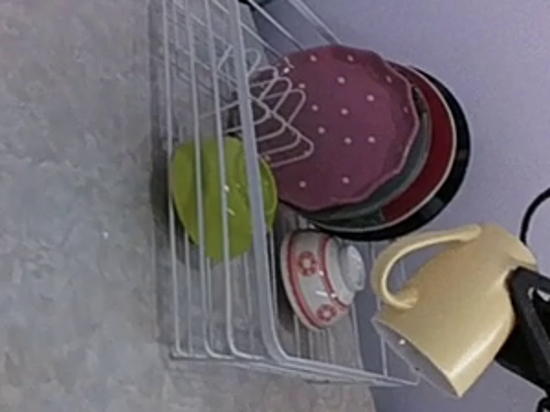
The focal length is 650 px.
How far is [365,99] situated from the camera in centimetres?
67.3

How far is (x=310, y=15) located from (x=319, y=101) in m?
0.105

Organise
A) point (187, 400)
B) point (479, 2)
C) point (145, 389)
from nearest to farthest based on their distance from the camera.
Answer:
point (145, 389) → point (187, 400) → point (479, 2)

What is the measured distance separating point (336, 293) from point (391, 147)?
15.8 centimetres

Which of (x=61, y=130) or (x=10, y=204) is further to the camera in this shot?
(x=61, y=130)

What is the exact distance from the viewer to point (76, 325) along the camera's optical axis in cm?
42.9

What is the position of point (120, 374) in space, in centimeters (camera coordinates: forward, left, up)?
(45.0, 11.2, -12.2)

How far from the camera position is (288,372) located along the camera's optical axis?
64.9cm

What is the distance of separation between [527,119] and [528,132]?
0.017 m

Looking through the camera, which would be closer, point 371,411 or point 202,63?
point 202,63

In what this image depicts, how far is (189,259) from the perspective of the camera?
1.857 ft

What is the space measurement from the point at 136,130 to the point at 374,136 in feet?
0.796

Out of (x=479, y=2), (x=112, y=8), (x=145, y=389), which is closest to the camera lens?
(x=145, y=389)

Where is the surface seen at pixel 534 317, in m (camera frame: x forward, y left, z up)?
(0.392, -0.169, -0.068)

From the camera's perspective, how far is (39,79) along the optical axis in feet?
1.544

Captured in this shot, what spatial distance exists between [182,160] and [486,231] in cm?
25.5

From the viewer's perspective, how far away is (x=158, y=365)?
49.0 centimetres

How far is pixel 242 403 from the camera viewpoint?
0.573m

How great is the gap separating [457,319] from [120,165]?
0.296m

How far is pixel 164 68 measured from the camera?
0.631m

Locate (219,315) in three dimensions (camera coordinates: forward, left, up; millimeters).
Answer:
(581, 50, -100)

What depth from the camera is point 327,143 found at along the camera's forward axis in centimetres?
66.4

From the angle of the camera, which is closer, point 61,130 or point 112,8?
point 61,130
